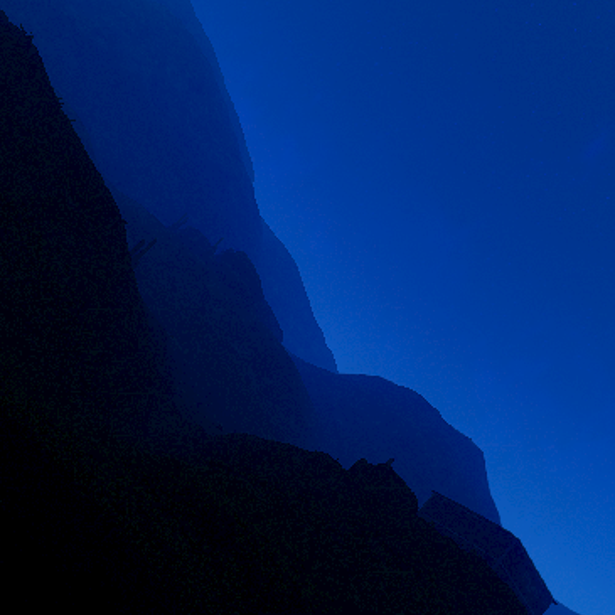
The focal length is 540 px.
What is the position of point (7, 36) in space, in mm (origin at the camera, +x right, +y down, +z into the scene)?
(-16979, -15013, 31221)

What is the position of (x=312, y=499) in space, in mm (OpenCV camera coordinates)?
(231, 9353, 25125)

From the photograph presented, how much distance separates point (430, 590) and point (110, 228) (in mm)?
24206

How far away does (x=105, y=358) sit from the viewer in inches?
1061

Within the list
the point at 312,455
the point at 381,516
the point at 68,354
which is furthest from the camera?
the point at 312,455

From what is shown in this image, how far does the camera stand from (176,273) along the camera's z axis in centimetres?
6174

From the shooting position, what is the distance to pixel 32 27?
80.1 m

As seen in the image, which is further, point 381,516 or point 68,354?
point 381,516

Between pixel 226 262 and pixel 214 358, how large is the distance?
19767 millimetres

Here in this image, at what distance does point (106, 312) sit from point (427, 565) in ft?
66.8

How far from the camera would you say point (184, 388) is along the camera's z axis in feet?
149

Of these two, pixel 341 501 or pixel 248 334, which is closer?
pixel 341 501

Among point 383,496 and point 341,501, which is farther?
point 383,496

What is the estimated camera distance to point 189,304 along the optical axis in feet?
196

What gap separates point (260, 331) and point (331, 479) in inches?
1508

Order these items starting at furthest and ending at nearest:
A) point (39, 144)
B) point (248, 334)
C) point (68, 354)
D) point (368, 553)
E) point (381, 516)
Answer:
point (248, 334) → point (39, 144) → point (381, 516) → point (68, 354) → point (368, 553)

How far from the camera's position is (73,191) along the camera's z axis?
89.6 feet

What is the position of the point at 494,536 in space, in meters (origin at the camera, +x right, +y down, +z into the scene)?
(14.11, 17.57, 40.53)

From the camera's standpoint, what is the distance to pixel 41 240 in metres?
24.5

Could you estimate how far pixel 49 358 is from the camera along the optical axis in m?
23.0

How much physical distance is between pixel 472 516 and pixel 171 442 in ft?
84.5

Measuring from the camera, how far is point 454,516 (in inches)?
1710

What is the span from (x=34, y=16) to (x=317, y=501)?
280 ft
